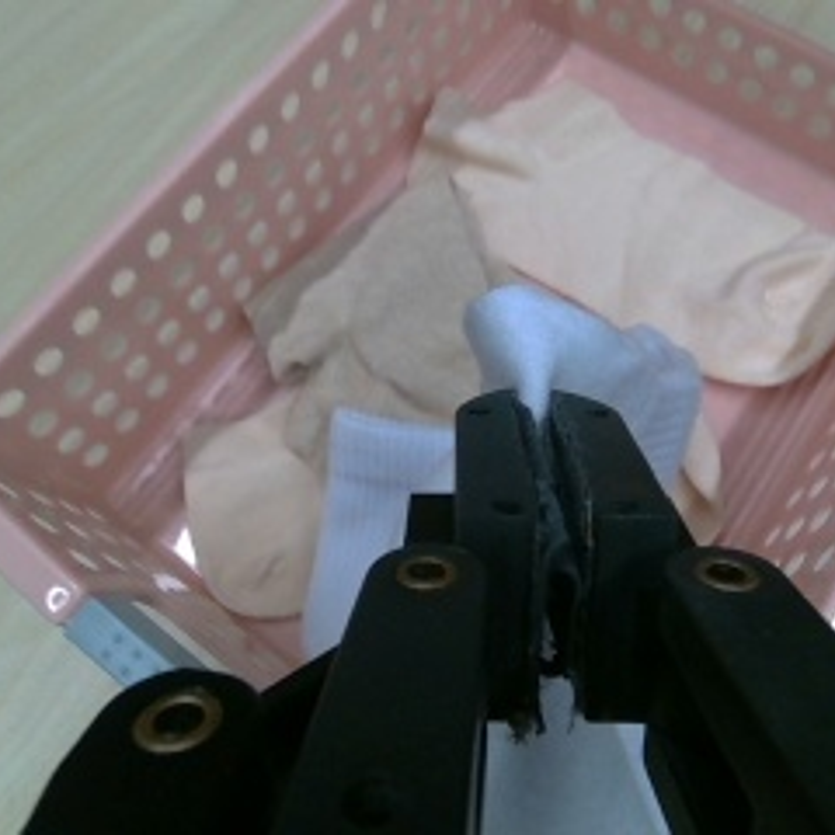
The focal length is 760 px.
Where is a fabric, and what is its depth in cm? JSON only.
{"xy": [610, 217], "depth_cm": 29.5}
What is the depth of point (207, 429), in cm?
26.6
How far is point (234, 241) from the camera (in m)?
0.250
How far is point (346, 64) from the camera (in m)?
0.248
